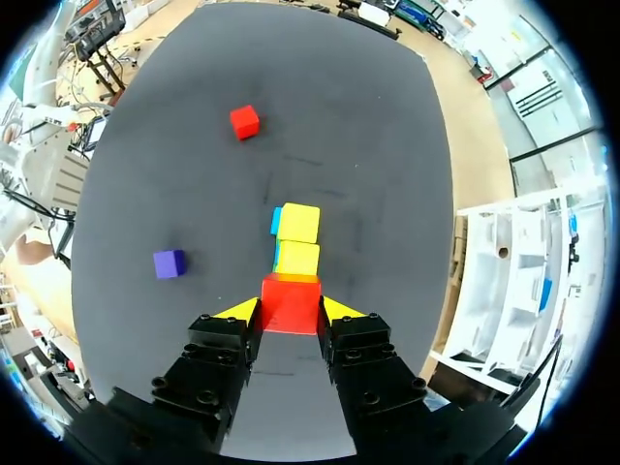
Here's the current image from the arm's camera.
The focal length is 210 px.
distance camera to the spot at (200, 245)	23.3 cm.
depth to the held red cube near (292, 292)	10.4 cm.
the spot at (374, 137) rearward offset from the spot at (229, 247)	5.2 cm.
